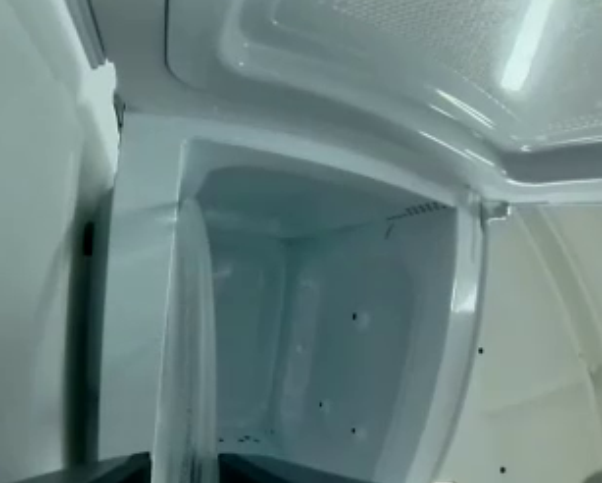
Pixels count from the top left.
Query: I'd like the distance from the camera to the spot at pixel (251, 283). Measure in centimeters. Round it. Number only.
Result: 40
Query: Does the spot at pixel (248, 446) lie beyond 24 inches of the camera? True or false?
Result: false
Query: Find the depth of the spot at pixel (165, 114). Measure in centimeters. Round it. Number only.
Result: 12
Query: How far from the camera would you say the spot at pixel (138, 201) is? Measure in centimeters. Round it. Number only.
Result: 11
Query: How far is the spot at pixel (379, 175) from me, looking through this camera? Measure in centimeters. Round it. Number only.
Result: 17
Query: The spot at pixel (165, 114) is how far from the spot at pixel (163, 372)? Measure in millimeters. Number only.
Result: 113
